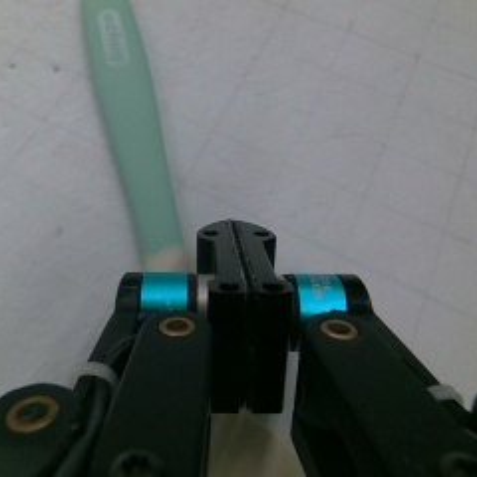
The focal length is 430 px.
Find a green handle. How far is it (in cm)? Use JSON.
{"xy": [118, 64], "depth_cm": 14.1}
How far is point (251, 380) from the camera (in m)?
0.078
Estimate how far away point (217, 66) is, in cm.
14.2
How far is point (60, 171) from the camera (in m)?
0.126
